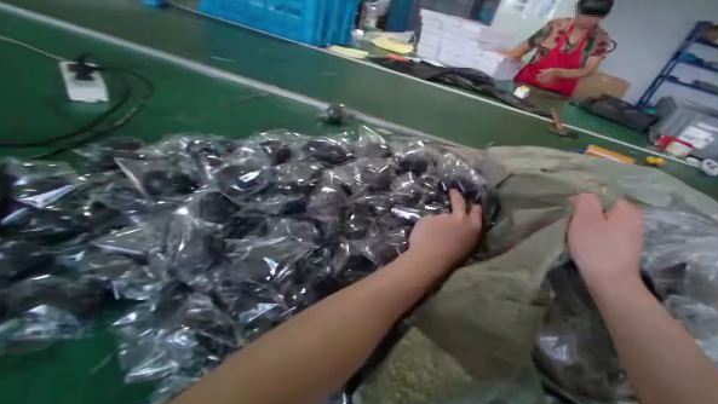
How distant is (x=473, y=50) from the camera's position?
185.5cm

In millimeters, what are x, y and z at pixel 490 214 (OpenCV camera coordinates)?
(189, 26, 517)

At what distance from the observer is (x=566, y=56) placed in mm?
1821

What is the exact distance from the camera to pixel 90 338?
1.446 ft

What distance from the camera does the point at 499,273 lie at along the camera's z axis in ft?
1.082

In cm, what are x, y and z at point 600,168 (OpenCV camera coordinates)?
(30.8, -5.6, 42.2)

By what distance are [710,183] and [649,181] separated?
120.4 cm

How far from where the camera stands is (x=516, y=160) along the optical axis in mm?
470

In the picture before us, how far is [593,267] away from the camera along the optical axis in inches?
10.46

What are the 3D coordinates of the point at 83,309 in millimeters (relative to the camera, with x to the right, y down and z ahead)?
(-241, 131, 449)

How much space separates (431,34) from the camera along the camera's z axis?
1.958 m

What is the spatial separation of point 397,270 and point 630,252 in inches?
8.78

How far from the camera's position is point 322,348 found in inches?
11.59

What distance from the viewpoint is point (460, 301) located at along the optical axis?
1.157 ft

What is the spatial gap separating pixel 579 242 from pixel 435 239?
17.7 centimetres

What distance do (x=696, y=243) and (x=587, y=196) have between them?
0.280 metres
